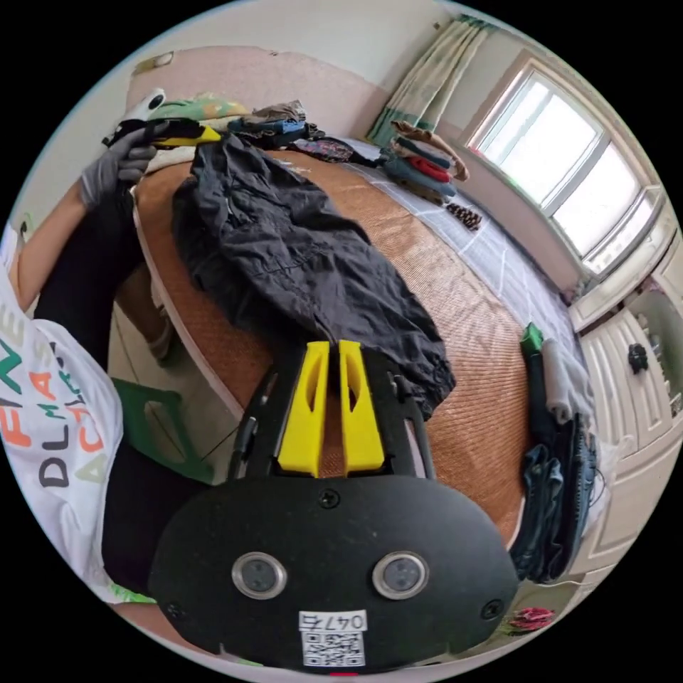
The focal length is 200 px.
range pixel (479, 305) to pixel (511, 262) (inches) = 41.7
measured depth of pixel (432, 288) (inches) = 18.6
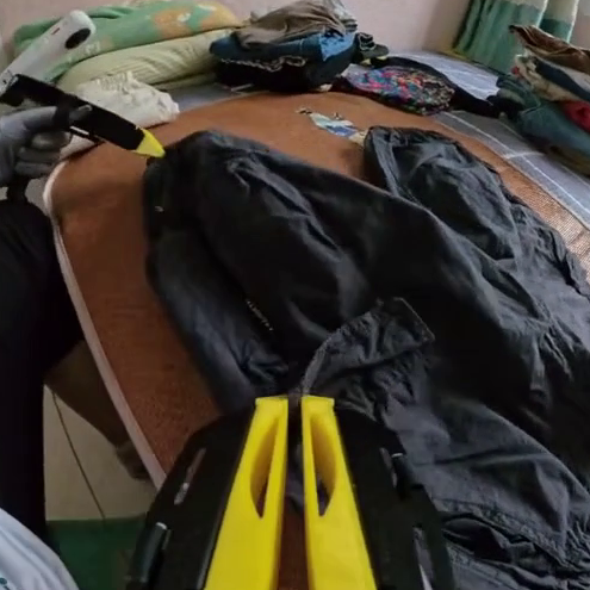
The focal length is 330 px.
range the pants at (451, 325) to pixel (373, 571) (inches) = 9.7
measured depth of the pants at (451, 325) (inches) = 10.4
